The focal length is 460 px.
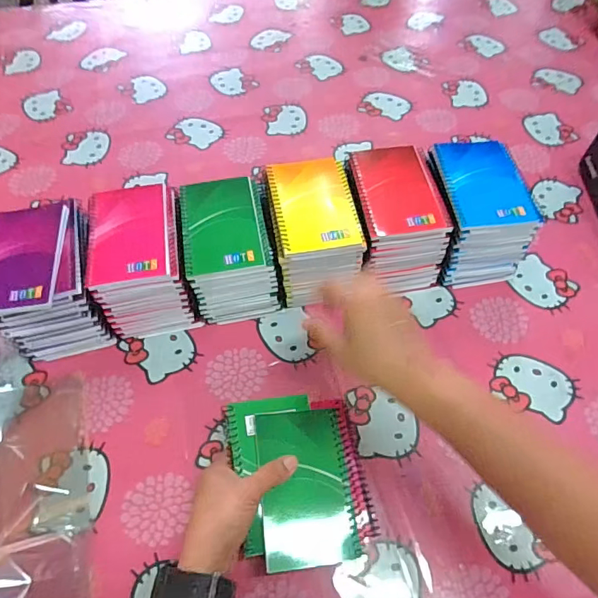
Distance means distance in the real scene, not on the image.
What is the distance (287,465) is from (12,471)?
27.9cm

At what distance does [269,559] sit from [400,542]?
128mm

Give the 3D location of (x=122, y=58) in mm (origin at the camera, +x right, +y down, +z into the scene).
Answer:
(-330, -447, 857)

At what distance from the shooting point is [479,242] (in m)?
0.51

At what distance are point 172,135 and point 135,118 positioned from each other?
8.0 cm

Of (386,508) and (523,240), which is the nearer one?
(386,508)

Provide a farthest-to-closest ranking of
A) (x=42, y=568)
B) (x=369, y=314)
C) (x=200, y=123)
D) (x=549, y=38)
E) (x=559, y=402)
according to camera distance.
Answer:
(x=549, y=38)
(x=200, y=123)
(x=559, y=402)
(x=42, y=568)
(x=369, y=314)

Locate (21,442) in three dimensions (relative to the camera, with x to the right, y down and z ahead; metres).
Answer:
(-0.283, 0.147, 0.470)

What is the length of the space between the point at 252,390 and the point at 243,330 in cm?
7.5

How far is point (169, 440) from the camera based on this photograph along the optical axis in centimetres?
47.7

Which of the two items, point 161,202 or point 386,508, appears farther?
point 161,202

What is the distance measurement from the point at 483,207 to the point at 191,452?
15.80 inches

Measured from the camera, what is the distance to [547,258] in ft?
1.98

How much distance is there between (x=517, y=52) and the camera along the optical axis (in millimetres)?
863

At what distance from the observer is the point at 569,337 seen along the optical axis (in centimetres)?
54.3

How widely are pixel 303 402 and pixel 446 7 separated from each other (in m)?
0.92

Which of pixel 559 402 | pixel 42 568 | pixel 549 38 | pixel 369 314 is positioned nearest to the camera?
pixel 369 314

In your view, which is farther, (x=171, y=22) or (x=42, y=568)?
(x=171, y=22)

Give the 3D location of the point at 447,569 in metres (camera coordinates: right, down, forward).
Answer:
(0.135, 0.245, 0.417)

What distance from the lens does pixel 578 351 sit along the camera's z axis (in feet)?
1.75

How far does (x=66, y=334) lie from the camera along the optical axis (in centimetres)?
50.5

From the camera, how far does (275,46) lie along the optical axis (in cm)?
87.9

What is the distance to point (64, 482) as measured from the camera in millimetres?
454
